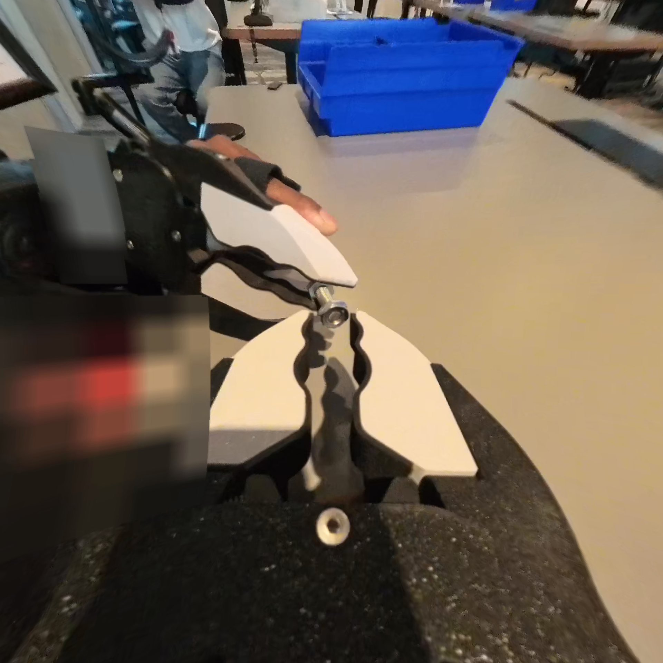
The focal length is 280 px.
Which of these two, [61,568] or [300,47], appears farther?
[300,47]

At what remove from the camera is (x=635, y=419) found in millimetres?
181

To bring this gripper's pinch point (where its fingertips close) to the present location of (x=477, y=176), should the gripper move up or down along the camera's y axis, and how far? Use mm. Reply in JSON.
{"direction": "up", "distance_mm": 196}

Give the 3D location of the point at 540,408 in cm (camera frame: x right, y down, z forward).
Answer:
(13.8, 5.1, 18.4)

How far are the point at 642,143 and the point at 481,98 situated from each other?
0.273m

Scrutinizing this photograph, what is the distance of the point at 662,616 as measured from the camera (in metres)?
0.127

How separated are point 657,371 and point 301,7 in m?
2.042

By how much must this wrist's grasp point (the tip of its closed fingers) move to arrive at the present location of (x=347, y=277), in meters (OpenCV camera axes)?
(0.009, -0.018, 0.005)

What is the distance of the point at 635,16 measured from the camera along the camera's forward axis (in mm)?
3109

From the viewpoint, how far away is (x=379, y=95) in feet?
1.307

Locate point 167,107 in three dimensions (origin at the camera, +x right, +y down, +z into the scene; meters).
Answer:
(-0.906, -1.238, 1.538)

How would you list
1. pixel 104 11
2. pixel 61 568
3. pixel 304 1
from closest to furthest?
pixel 61 568
pixel 104 11
pixel 304 1

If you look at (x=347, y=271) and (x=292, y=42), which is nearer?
(x=347, y=271)

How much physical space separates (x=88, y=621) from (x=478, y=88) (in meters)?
0.617

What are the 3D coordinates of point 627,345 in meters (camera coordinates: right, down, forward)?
(0.228, 0.011, 0.215)

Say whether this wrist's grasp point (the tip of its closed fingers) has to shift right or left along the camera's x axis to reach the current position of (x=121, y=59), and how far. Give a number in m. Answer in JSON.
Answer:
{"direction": "left", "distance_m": 0.318}

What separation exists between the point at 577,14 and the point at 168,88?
4.431 metres

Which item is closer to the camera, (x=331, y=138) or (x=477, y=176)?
(x=477, y=176)

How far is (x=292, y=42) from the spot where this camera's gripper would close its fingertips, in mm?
1852

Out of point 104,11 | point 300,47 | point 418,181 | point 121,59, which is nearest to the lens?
point 418,181

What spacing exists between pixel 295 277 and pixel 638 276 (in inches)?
12.65

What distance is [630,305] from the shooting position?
240mm

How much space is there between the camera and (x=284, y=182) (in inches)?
6.59

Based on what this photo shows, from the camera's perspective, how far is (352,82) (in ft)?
1.238

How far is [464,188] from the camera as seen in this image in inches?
13.86

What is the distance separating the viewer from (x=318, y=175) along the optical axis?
36.4cm
